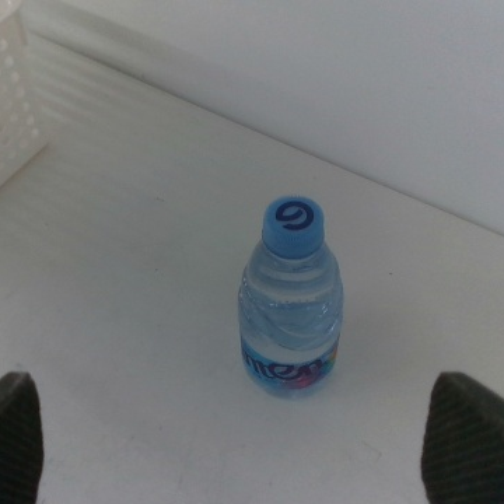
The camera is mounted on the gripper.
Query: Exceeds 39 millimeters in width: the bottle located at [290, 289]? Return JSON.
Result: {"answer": true}
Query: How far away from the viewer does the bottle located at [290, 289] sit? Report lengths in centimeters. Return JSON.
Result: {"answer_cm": 34.6}
